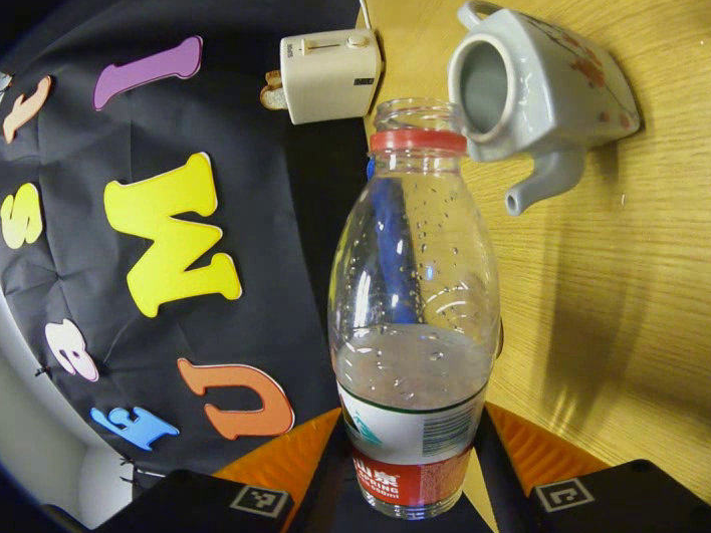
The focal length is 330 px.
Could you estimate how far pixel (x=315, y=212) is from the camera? Approx. 64 cm.
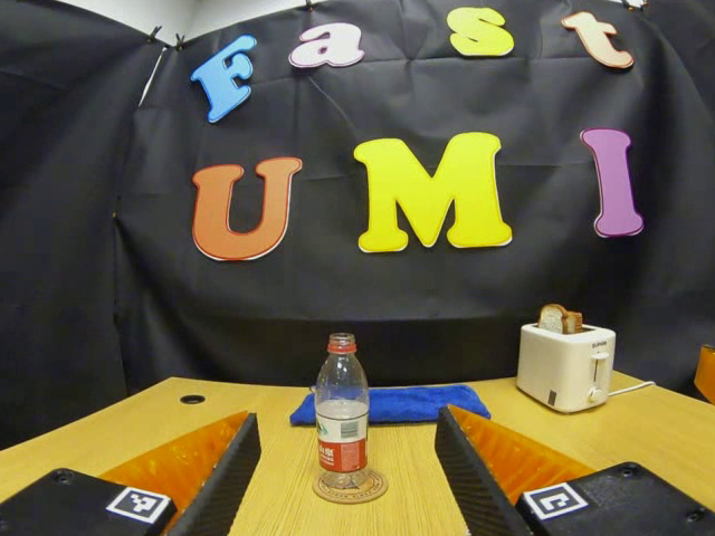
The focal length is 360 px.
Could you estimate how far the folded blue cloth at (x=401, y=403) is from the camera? Approx. 57 cm.
